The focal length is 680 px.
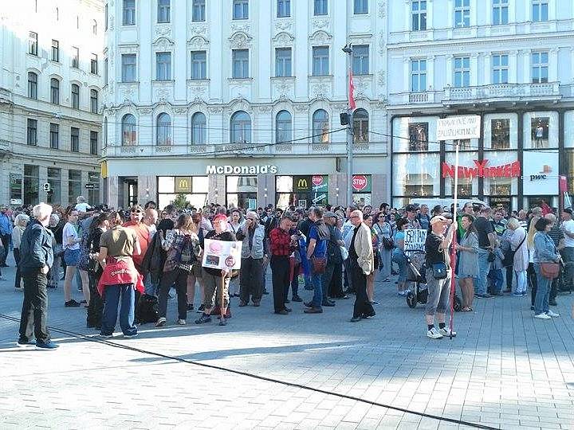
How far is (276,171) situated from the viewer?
1633 inches

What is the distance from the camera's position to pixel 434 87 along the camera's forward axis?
129 ft

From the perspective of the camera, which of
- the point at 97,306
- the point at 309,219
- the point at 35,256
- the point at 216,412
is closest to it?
the point at 216,412

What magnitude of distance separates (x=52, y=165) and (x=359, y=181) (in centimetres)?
2657

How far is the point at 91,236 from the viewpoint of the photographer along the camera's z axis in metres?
11.0

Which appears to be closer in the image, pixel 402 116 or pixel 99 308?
pixel 99 308

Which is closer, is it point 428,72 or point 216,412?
point 216,412

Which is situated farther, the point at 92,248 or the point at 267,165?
the point at 267,165

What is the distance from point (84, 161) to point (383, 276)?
44.4m

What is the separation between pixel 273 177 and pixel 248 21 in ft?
31.7

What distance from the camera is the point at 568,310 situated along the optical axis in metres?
13.0

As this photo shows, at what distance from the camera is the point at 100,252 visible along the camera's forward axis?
9578 mm

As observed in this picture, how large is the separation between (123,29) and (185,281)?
118ft

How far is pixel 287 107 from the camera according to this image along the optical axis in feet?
136

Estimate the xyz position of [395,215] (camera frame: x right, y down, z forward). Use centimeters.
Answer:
(353, 1, 2231)

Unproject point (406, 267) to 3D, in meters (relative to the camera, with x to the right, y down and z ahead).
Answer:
(2.46, 1.08, 14.06)

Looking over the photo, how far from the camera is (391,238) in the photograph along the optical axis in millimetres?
17797

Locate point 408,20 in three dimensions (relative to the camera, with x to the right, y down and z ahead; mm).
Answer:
(7118, -11413, 39938)

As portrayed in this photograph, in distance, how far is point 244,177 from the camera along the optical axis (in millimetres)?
42125

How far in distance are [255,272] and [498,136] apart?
29.0m

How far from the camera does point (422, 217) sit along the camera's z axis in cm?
1748

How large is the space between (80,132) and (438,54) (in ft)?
104

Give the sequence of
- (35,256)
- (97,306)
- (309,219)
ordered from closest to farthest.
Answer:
(35,256), (97,306), (309,219)
